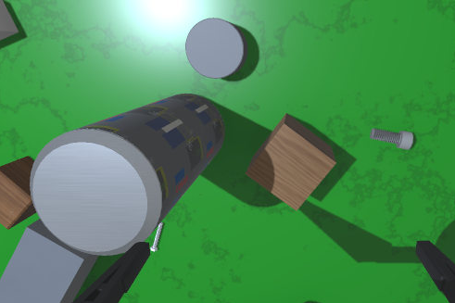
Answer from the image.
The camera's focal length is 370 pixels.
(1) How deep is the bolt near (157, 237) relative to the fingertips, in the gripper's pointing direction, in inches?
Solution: 5.2 in
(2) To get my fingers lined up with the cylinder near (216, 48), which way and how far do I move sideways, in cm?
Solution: left 4.2 cm
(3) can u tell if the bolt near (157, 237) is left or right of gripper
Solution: left
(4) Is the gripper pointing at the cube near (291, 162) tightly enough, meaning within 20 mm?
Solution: yes
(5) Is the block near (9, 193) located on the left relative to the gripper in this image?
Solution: yes
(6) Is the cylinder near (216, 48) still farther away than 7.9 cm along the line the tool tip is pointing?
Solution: yes
